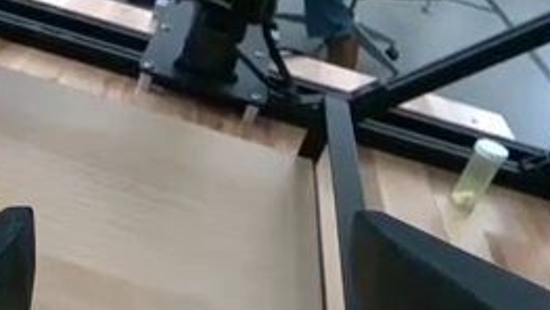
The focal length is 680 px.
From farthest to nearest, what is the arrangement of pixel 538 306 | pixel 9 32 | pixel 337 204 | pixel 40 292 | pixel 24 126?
pixel 9 32 → pixel 24 126 → pixel 337 204 → pixel 40 292 → pixel 538 306

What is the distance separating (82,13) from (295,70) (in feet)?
0.773

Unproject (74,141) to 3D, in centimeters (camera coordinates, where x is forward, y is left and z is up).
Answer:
(27.8, 8.5, 0.6)

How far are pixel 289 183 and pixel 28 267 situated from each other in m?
0.217

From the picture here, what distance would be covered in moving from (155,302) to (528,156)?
58.8 cm

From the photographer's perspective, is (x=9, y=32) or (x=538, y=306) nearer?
(x=538, y=306)

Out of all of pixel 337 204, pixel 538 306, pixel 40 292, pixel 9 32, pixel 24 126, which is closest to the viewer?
pixel 538 306

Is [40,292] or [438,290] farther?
[40,292]

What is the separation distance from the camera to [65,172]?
258mm

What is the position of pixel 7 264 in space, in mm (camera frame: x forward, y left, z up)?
(82, 34, -14)

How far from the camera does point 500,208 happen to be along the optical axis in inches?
26.70

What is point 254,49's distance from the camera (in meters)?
0.727

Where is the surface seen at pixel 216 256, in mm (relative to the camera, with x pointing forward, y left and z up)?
(248, 22, -37)

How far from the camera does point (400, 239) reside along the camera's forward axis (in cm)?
9.7

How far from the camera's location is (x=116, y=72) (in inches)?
25.69

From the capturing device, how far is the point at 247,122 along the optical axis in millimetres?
653

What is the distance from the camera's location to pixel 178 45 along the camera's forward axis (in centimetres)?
69.1

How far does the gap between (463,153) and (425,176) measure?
50mm

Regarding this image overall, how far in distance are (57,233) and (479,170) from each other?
0.476 m

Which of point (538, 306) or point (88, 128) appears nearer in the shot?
point (538, 306)

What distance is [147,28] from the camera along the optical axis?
0.748 metres

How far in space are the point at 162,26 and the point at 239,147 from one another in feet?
1.422

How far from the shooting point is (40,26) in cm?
64.6
